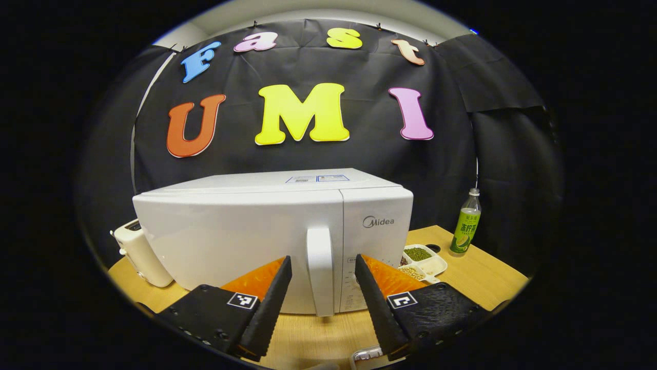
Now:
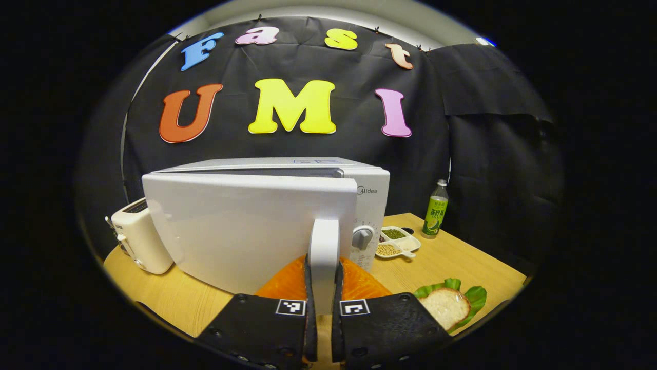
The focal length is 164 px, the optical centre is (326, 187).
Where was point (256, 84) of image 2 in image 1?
[260, 92]
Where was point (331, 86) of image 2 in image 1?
[341, 88]
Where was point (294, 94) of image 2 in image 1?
[301, 100]
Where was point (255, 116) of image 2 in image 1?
[261, 126]
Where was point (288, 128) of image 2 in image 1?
[297, 138]
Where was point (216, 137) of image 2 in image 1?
[223, 150]
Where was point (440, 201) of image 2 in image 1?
[472, 214]
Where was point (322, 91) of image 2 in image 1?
[330, 94]
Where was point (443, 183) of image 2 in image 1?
[475, 192]
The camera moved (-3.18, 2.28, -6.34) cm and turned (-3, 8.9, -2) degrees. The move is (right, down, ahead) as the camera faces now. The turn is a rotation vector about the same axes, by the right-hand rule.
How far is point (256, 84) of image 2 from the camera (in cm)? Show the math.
In image 1: (260, 92)
Lens distortion: too large to triangulate
Estimated depth ≈ 50.8 cm
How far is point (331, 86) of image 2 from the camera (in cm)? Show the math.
In image 1: (341, 88)
Lens distortion: too large to triangulate
Estimated depth ≈ 60.5 cm
